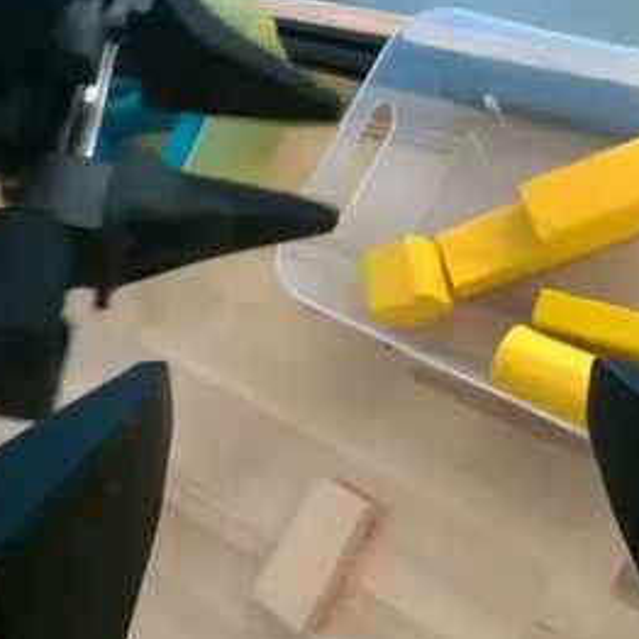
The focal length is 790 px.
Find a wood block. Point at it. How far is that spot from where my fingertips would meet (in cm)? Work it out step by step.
Where the fingertips would meet: pixel (387, 391), depth ≈ 10.9 cm
Wood block: pixel (306, 567), depth ≈ 34.3 cm
Forward = object depth - fingertip depth = 34.3 - 10.9 = 23.4 cm
Right of the fingertips ≈ -1.2 cm
Down from the fingertips ≈ 11.6 cm
Total distance = √(forward² + right² + down²) = √(23.4² + (-1.2)² + 11.6²) = 26.1 cm
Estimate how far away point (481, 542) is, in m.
0.331
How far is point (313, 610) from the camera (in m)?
0.337
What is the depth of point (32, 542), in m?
0.067
